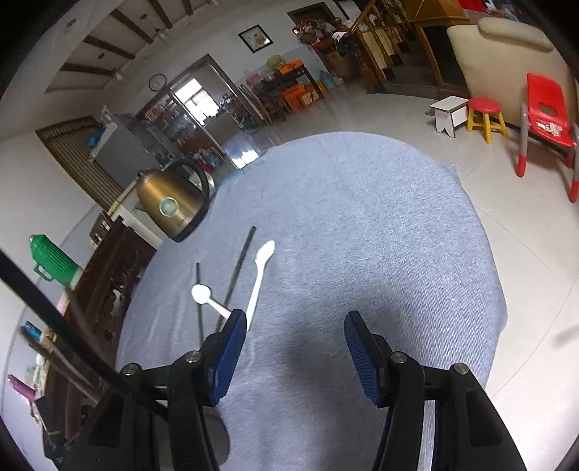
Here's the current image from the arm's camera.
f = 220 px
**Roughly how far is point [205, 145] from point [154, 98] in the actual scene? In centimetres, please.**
Estimated: 155.7 centimetres.

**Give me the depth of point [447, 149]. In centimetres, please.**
The camera is 103.0 centimetres from point [447, 149].

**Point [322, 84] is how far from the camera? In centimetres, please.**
The camera is 329.8 centimetres from point [322, 84].

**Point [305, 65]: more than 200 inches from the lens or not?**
no

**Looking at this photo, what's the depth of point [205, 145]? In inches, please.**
Estimated at 148.5 inches.

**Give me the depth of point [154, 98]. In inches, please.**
Close to 110.6 inches.

